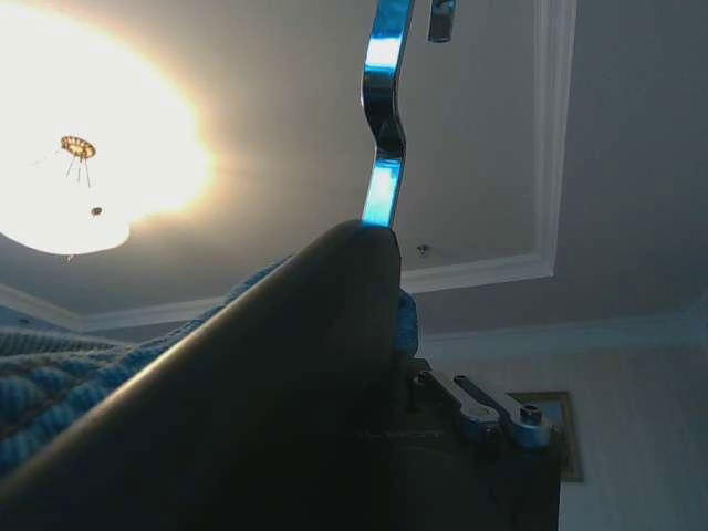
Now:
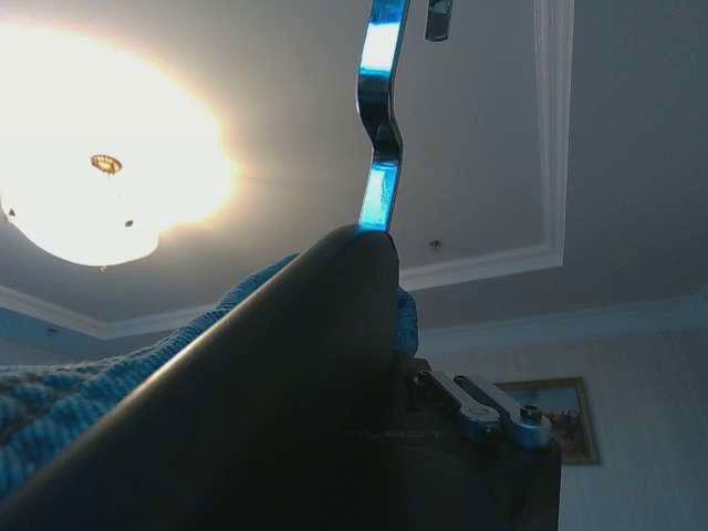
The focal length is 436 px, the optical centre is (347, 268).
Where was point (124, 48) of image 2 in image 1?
[95, 22]
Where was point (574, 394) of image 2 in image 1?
[559, 408]
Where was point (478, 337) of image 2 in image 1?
[464, 346]
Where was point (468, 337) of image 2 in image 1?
[454, 346]
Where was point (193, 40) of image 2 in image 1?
[169, 17]
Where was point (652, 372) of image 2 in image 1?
[639, 388]
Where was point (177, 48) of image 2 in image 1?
[153, 25]
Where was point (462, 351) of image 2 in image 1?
[448, 359]
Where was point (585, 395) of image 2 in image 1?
[571, 409]
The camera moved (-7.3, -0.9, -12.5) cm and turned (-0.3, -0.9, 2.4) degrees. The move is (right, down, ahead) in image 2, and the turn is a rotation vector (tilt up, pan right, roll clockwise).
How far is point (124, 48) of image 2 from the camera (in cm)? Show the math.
Match in image 1: (95, 22)
Lens distortion: small
Corrected for the turn = (95, 22) rotated by (0.3, 0.9, -2.4) degrees = (93, 32)
Disparity in x = 93 - 124 = -31 px
Pixels from centre = 93 - 347 = -254 px
Depth = (focal length * move right - pixels from centre * move ahead) / disparity = (436 * (-7.3) - (-254) * (-12.5)) / (-31) = (-3182.8 - 3175) / (-31) = -6357.8 / (-31) = 205.1 cm
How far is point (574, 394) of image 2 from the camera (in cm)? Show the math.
Match in image 1: (559, 408)
Lens distortion: small
Corrected for the turn = (559, 408) rotated by (0.3, 0.9, -2.4) degrees = (573, 397)
Disparity in y = 397 - 394 = 3 px, too small to triangulate
Estimated depth: about 433.0 cm
